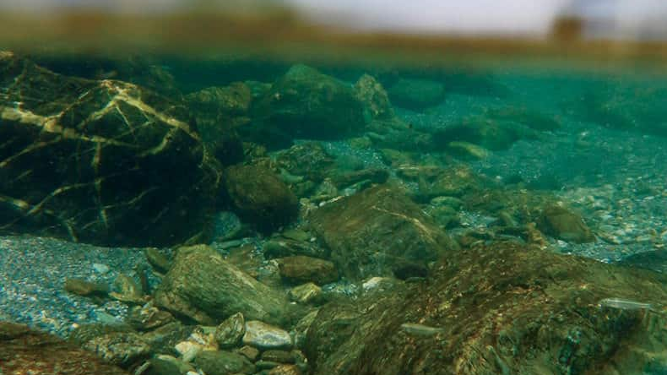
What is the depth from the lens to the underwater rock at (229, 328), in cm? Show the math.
Edges: (231, 315), (231, 349)
Real size parallel to the image plane: about 30.6 cm
Size in pixels = 349 - 315 = 34 px
Focal length: about 510 px
Depth = focal length * real size / size in pixels = 510 * 30.6 / 34 = 459.0 cm
